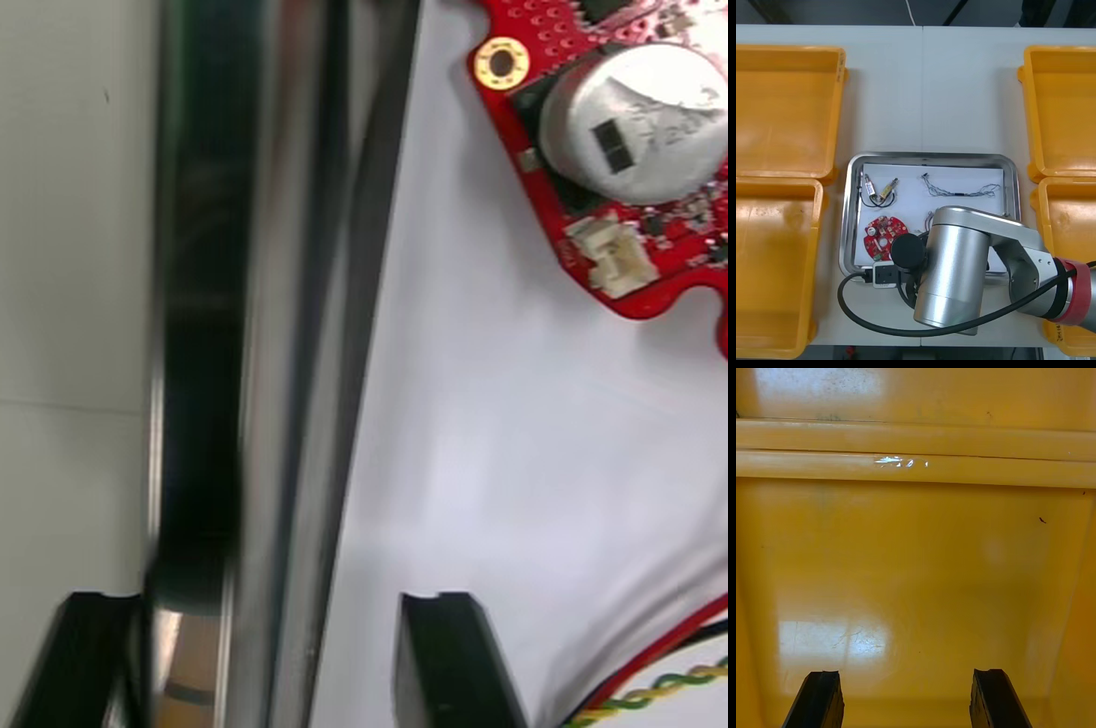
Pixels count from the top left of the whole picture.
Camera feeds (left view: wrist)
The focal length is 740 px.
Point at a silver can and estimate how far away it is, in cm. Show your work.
Location: (644, 125)
Endpoints: (625, 49), (648, 205)
Apparent size = sqrt((648 - 625)^2 + (205 - 49)^2) = 158 px
Actual size: about 1.6 cm
Distance from the camera = focal length * actual size / apparent size = 740 * 1.6 / 158 = 7.5 cm
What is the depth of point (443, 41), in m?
0.09
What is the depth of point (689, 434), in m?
0.11
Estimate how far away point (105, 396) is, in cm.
11.4
